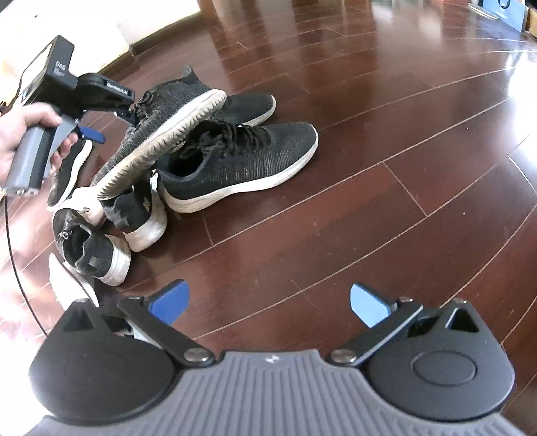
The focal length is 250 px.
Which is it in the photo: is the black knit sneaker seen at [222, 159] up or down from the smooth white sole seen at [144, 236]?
up
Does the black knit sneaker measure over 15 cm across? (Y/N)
N
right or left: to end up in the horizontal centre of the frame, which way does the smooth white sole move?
right
